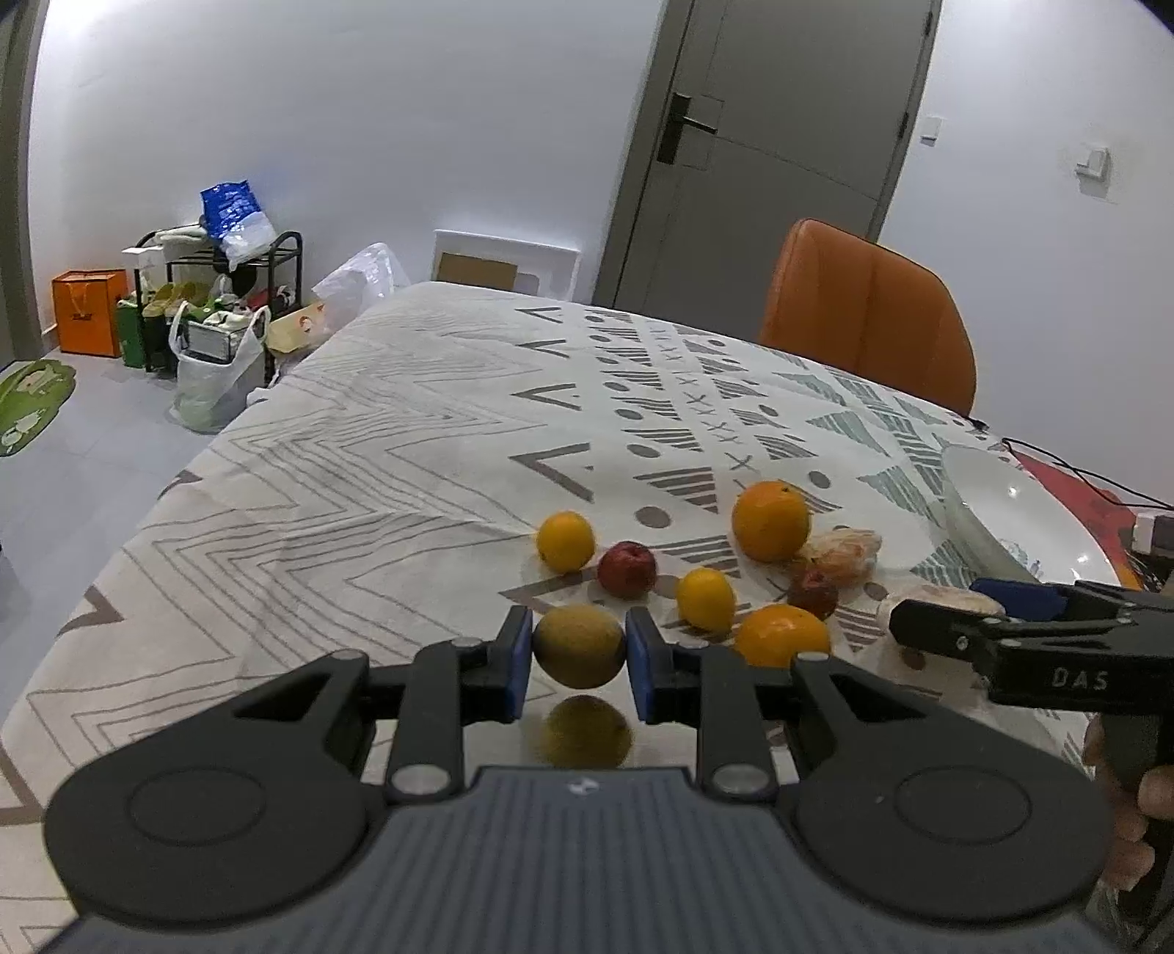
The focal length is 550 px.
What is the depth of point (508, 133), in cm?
136.8
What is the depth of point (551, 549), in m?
0.221
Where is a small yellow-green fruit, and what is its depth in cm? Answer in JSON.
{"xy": [577, 641], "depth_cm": 13.2}
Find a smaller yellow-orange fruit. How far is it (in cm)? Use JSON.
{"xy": [564, 541], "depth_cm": 22.1}
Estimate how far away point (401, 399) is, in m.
0.306
